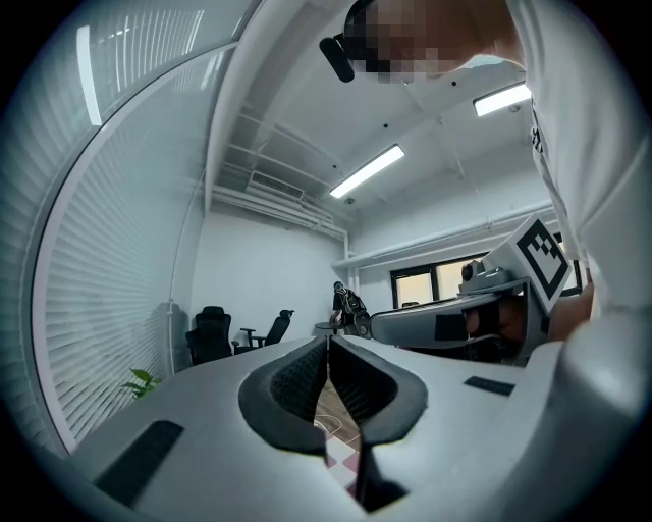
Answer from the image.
**Question:** Which one is closer to the lens, the spot at pixel <325, 205> or the spot at pixel <339, 255>, in this image?
[A] the spot at pixel <339, 255>
[B] the spot at pixel <325, 205>
**Answer:** B

**Question:** Relative to the camera, is the spot at pixel <344, 282> nearer than the spot at pixel <454, 268>?
[A] Yes
[B] No
**Answer:** B

**Question:** The spot at pixel <344, 282> to the spot at pixel <454, 268>, how far?
[A] 1 ft
[B] 2 ft
[C] 4 ft
[D] 8 ft
**Answer:** D

